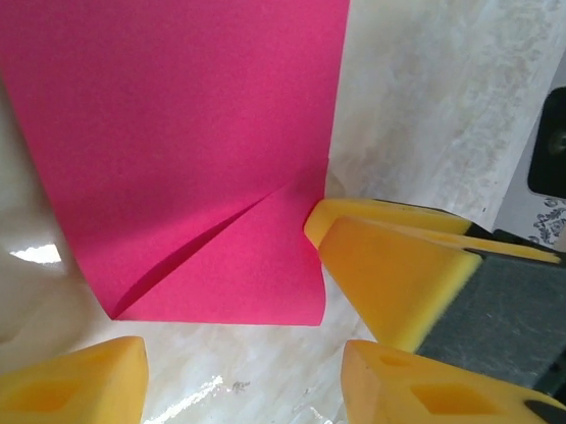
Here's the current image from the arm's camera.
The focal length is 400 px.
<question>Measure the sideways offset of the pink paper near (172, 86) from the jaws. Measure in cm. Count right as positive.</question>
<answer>-1.6</answer>
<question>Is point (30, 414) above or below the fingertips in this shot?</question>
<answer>below</answer>
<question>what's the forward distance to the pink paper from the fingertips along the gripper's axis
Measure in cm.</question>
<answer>2.1</answer>
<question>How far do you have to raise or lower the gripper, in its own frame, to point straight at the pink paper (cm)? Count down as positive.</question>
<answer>-5.8</answer>
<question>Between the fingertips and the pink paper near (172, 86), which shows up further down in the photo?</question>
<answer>the fingertips</answer>
